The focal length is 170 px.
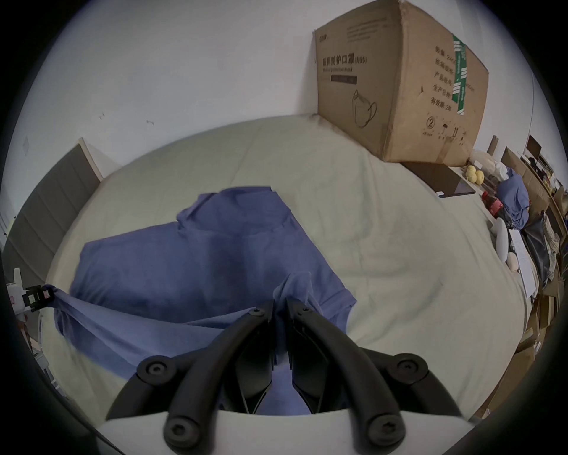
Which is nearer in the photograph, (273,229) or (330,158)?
(273,229)

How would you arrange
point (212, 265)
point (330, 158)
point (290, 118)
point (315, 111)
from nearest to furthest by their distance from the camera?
point (212, 265) < point (330, 158) < point (290, 118) < point (315, 111)

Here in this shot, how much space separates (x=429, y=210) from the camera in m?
0.242

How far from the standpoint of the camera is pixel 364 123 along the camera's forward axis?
1.252 feet

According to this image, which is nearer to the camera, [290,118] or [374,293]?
[374,293]

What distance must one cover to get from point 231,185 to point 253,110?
656 millimetres

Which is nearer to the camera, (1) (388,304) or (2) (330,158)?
(1) (388,304)

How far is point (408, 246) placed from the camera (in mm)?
199

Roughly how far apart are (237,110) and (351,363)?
950mm

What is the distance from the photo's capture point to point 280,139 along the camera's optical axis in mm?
459

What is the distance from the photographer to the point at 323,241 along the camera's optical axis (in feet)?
0.709

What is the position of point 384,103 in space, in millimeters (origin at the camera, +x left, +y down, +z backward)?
(-237, -293, -277)

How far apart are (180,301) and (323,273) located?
17.4 cm

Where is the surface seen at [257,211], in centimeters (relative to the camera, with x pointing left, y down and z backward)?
(3.7, -2.4, -23.8)

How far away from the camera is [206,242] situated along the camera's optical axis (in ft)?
0.700

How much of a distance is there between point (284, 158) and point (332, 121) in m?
0.380

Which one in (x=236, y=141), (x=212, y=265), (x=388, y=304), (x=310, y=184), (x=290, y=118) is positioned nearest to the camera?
(x=388, y=304)

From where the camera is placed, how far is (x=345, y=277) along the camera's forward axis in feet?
0.594

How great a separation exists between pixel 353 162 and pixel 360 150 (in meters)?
0.093

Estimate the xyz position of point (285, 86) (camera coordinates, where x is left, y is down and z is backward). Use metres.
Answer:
(-0.007, -0.703, -0.644)

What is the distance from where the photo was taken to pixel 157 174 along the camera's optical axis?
401 mm

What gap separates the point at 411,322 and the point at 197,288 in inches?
10.00

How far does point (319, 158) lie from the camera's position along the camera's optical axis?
366mm
